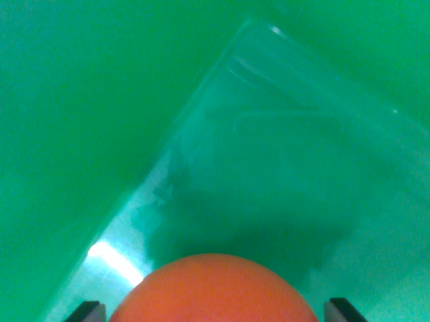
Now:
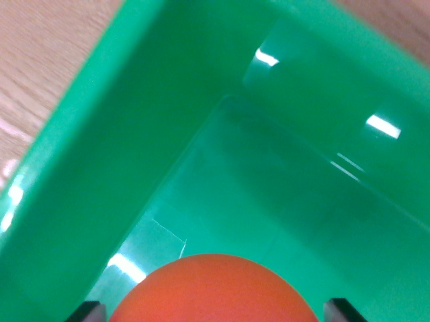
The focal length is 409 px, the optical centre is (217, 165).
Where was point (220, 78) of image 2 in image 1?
out of view
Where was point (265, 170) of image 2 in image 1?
[303, 144]
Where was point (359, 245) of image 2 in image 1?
out of view
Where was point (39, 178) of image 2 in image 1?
out of view
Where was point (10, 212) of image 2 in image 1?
out of view
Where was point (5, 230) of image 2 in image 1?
out of view
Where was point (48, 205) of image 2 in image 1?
out of view
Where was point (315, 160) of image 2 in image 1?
[383, 128]
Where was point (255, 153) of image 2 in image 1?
[289, 117]
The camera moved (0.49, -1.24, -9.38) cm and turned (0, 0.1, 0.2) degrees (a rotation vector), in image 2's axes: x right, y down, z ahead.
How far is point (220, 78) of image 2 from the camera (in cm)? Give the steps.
Same point in image 1: out of view, so can't triangulate
Estimated depth ≈ 23.4 cm
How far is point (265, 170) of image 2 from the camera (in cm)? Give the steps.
Same point in image 1: (303, 144)
Lens distortion: small
Without the rotation = (303, 144) rotated by (0, -0.1, -0.2) degrees = (302, 144)
Parallax in x = 302 - 265 = 37 px
Pixels from centre = 302 - 217 = 85 px
Depth = (focal length × move right - pixels from centre × move ahead) / parallax = (409 × 0.49 - 85 × (-9.38)) / 37 = (200.41 - (-797.3)) / 37 = 997.71 / 37 = 27.0 cm
